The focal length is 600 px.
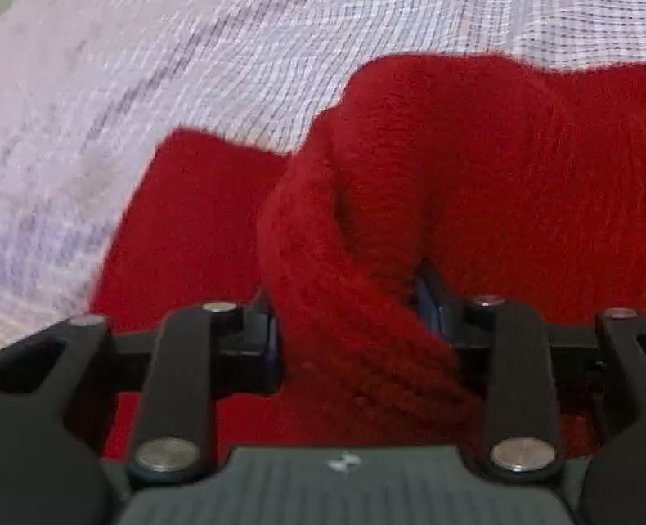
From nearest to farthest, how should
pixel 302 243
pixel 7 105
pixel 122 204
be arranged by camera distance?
pixel 302 243 < pixel 122 204 < pixel 7 105

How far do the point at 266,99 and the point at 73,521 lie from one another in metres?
0.342

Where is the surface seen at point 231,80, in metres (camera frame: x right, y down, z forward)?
(-0.062, -0.122, 0.396)

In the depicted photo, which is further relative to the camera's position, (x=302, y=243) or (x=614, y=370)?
(x=302, y=243)

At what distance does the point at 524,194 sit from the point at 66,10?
633 mm

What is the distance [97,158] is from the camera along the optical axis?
37.4 centimetres

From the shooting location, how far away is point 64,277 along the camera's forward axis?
11.96 inches

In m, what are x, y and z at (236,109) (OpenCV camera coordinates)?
(-0.054, -0.095, 0.371)

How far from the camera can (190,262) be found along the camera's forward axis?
23.1 cm

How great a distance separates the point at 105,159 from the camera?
1.207 ft

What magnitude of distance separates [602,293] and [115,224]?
24.6 centimetres

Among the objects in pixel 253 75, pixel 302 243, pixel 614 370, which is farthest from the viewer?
pixel 253 75

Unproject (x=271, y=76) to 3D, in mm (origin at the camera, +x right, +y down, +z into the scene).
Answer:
(-35, -121, 386)

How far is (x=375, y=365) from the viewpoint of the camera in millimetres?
111

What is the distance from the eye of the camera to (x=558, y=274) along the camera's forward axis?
0.566ft

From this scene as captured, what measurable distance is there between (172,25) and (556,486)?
50.6cm

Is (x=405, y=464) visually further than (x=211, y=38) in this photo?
No

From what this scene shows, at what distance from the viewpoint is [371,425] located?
0.382ft

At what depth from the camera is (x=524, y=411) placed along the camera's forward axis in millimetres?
69

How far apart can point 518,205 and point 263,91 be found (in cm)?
23.6

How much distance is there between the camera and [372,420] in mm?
116

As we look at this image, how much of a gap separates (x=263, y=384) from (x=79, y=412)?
0.036 m

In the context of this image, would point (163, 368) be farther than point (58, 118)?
No
